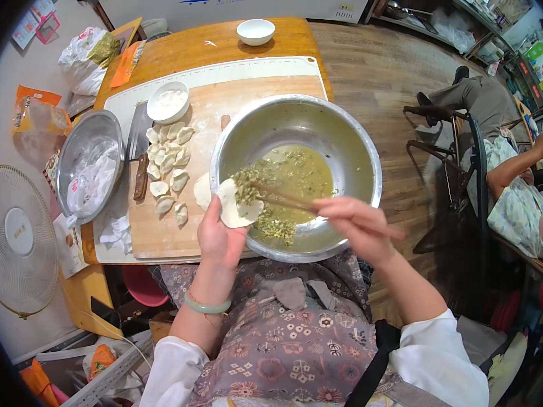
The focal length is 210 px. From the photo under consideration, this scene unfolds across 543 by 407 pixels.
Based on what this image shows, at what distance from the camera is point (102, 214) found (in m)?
0.506

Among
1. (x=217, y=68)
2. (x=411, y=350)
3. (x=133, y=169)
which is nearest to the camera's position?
(x=411, y=350)

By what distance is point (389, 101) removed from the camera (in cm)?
116.6

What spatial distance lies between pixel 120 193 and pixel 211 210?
1.411ft

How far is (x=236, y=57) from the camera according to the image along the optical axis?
568 millimetres

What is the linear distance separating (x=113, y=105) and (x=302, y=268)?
84.1 cm

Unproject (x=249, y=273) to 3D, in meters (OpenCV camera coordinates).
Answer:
(-0.051, 0.160, 0.456)

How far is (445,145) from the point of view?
116.6 cm

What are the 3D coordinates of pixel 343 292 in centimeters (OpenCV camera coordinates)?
(16.1, 20.4, 42.3)

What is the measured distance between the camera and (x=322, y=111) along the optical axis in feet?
1.395

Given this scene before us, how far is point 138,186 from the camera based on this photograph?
47.0cm

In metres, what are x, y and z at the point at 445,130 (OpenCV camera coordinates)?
(1.377, -0.586, 1.155)

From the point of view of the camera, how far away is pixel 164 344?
0.755ft

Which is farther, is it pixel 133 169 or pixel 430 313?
pixel 133 169

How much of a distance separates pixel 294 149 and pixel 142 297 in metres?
0.846

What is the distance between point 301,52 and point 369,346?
81.5 cm

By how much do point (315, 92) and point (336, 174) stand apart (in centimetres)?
25.9

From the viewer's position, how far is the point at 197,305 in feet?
0.888

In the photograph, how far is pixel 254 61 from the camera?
1.867 ft

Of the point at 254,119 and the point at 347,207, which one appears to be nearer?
the point at 347,207

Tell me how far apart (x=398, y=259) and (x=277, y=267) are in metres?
0.283

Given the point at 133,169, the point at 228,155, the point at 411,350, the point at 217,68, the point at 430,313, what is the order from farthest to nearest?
the point at 217,68
the point at 133,169
the point at 228,155
the point at 430,313
the point at 411,350

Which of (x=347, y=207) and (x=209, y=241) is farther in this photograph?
(x=209, y=241)
